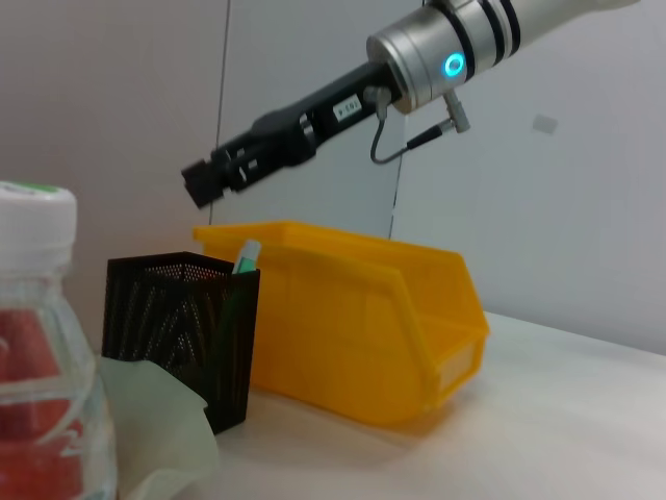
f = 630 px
Of the pen holder at <182, 333> and the trash can at <354, 333>, the camera is farther from the trash can.
In this image, point <142, 360> is behind point <73, 378> by roughly 0.25 metres.
The z-distance from the camera to point <173, 321> is 0.39 metres.
The distance separating the pen holder at <182, 333> and the trash can at <354, 333> is roughly 0.13 metres.
Between point <78, 474> and point <88, 144>, the greater distance from the camera belongs to point <88, 144>.
The range from the camera to point <228, 196> is 0.64 metres.
